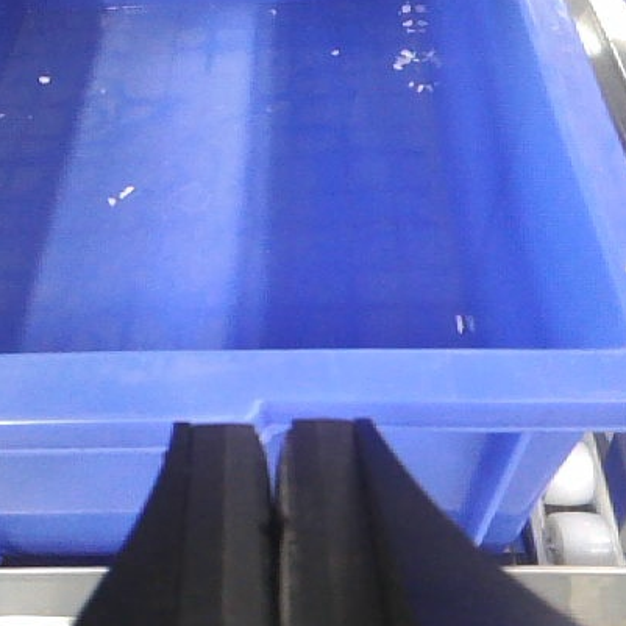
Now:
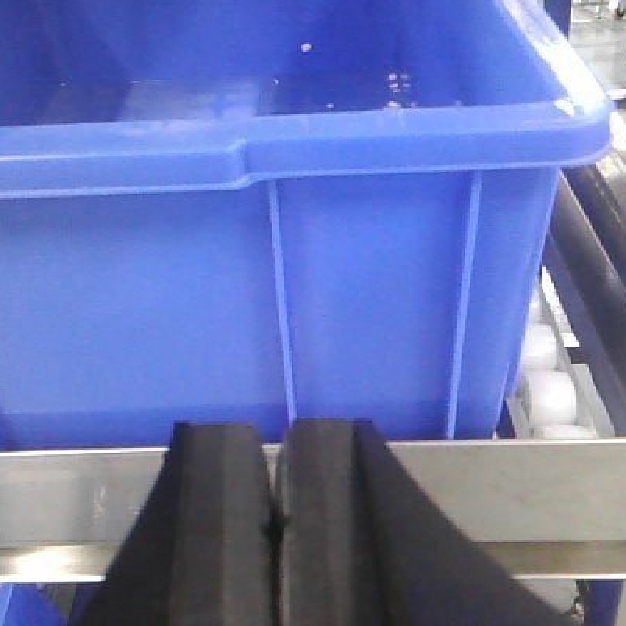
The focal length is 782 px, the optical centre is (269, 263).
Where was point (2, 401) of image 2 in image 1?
[2, 521]
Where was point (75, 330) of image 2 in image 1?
[73, 488]
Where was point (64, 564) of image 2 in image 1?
out of view
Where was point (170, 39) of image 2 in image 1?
out of view
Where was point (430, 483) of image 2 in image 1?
hidden
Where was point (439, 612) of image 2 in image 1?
on the gripper
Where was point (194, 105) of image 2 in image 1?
[182, 47]
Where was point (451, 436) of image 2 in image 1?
hidden
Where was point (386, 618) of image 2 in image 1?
on the gripper
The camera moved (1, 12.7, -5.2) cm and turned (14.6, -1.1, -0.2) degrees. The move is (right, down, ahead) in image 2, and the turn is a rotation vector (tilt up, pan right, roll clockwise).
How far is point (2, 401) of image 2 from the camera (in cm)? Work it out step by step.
Same point in image 1: (2, 521)
Lens distortion: small
Corrected for the turn = (2, 521) rotated by (-14.6, 1.1, 0.2) degrees = (-16, 764)
Disparity in y = 764 - 401 = 363 px
Pixels from centre = 764 - 263 = 501 px
Depth = (focal length · move down - pixels from centre · move ahead) / disparity = (782 · 12.7 - 501 · (-5.2)) / 363 = (9931.4 - (-2605.2)) / 363 = 12536.6 / 363 = 34.5 cm
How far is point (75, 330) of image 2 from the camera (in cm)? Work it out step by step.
Same point in image 1: (73, 488)
Lens distortion: small
Corrected for the turn = (73, 488) rotated by (-14.6, 1.1, 0.2) degrees = (66, 724)
Disparity in y = 724 - 330 = 394 px
Pixels from centre = 724 - 263 = 461 px
Depth = (focal length · move down - pixels from centre · move ahead) / disparity = (782 · 12.7 - 461 · (-5.2)) / 394 = (9931.4 - (-2397.2)) / 394 = 12328.6 / 394 = 31.3 cm
